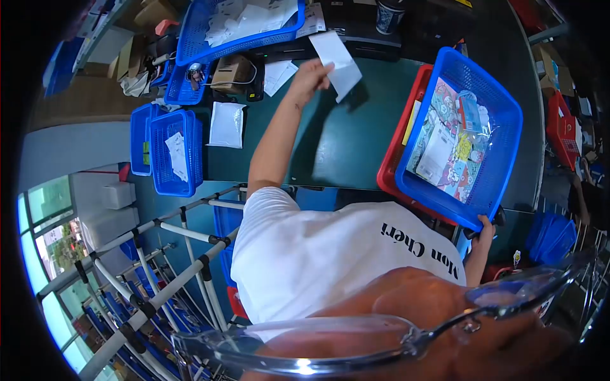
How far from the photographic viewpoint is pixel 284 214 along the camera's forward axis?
262mm

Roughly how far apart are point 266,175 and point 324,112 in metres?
0.357

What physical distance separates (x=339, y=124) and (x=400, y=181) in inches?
13.18

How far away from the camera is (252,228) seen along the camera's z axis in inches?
9.29

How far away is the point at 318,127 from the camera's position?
2.177 ft

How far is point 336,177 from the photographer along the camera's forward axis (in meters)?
0.708

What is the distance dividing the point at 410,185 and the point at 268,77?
62.6 cm

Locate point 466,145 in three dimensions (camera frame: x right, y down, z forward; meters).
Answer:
(0.458, -0.156, 0.477)

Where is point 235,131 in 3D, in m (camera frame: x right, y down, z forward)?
(-0.320, -0.241, 0.669)

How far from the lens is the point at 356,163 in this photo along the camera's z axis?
688mm

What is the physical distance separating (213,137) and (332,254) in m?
0.733

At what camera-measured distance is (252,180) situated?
415 mm

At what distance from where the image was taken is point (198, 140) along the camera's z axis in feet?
2.246

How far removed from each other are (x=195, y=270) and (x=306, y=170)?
0.497m

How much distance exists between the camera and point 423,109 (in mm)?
393

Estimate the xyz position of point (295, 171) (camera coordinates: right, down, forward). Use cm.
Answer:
(-9.2, -8.7, 70.4)

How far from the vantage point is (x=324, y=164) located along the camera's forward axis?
2.280 feet

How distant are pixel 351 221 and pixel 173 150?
34.12 inches
